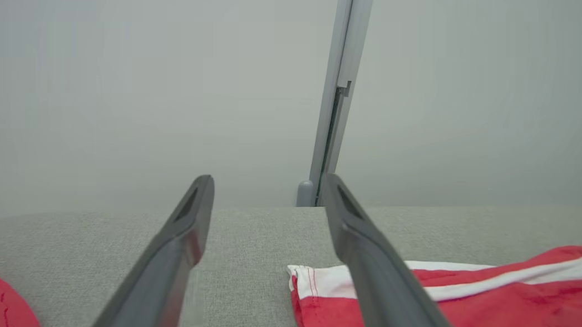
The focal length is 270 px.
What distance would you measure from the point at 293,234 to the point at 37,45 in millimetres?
603

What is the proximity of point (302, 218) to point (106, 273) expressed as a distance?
23.5 cm

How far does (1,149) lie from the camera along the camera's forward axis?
551 millimetres

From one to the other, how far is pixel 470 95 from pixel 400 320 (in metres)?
0.763

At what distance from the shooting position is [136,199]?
26.22 inches

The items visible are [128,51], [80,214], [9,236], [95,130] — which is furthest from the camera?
[95,130]

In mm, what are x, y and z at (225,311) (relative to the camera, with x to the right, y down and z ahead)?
(-56, 126, 228)

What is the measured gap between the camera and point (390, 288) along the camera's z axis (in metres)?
0.063

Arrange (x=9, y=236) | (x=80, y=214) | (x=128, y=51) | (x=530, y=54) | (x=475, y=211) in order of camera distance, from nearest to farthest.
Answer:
(x=9, y=236) < (x=80, y=214) < (x=475, y=211) < (x=128, y=51) < (x=530, y=54)

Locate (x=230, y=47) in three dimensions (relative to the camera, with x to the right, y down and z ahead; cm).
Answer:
(-12.4, -23.7, 55.1)

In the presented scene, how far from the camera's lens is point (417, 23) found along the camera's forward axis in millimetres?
576

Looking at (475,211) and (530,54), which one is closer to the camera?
(475,211)

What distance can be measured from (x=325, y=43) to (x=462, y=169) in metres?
0.515

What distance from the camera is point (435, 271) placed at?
282mm

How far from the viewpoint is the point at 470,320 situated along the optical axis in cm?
22.4

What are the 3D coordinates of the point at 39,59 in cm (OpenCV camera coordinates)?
(-49.6, -20.7, 49.2)

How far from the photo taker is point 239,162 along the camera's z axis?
671 mm

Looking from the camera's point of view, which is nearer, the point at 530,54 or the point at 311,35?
the point at 311,35

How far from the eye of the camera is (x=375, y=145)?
69.5 centimetres

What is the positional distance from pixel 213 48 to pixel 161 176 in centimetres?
32.7

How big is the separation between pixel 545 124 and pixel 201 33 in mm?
900

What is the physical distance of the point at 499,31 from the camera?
61.1 cm

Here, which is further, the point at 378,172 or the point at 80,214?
the point at 378,172
